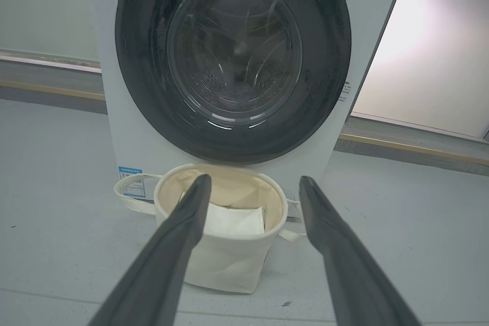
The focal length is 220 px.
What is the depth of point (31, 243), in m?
0.54
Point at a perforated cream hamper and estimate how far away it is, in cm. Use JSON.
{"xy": [227, 256], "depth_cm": 44.4}
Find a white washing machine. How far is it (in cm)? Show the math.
Pixel: (232, 75)
Opposite edges: (106, 99), (354, 99)
Span in the image = 354 − 106 = 248 px
Actual span ≈ 60.1 cm
Depth = focal length × actual span / span in the image = 220 × 60.1 / 248 = 53.3 cm
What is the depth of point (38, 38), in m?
1.27
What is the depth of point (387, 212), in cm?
93.8
